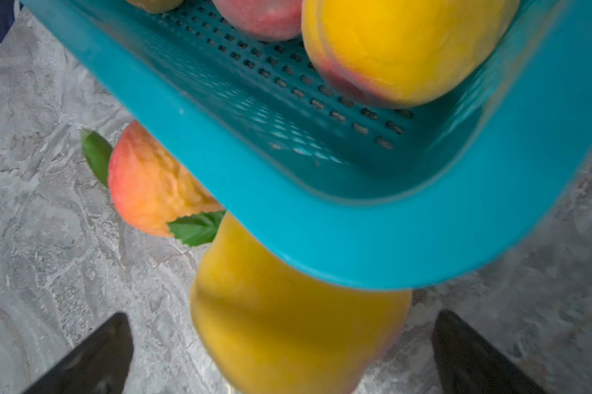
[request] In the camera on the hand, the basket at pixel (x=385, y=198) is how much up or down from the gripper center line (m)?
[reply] up 0.058 meters
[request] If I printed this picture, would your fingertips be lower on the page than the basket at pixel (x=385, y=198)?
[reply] yes
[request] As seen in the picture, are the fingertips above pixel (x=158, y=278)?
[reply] no
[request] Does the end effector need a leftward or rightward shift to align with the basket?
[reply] right
